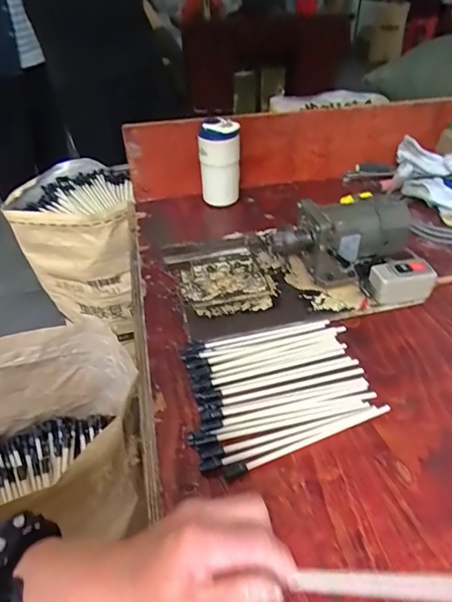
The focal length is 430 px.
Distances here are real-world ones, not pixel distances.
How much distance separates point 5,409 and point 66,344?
184mm

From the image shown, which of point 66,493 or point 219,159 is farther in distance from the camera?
point 219,159

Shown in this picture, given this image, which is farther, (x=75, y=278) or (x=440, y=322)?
(x=75, y=278)

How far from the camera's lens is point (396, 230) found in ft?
2.08

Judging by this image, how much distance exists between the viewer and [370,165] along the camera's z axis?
0.94 m

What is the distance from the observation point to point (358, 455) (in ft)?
1.46

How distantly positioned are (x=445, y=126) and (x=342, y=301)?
1.943 ft

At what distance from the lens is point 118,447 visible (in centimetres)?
51.1

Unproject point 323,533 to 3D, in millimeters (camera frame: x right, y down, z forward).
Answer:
(88, 210, 385)

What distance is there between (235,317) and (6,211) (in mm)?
612

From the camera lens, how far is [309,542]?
379 millimetres

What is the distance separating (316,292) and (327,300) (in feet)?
0.08

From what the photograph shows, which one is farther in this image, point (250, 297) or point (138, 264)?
point (138, 264)

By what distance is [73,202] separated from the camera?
3.313 feet

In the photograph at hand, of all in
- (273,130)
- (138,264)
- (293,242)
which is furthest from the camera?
(273,130)

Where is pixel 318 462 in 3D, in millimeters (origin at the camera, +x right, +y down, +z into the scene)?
(96, 166, 440)

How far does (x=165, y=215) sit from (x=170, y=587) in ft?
2.35

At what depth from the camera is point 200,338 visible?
1.916 ft

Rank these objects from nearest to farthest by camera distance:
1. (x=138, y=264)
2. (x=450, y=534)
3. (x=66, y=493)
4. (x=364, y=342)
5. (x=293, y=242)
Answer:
(x=450, y=534) → (x=66, y=493) → (x=364, y=342) → (x=293, y=242) → (x=138, y=264)

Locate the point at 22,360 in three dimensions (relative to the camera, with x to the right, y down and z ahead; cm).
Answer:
(-27.9, 8.2, 58.5)

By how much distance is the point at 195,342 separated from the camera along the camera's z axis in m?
0.58

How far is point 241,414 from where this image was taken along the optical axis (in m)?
0.48

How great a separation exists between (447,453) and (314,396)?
5.75 inches
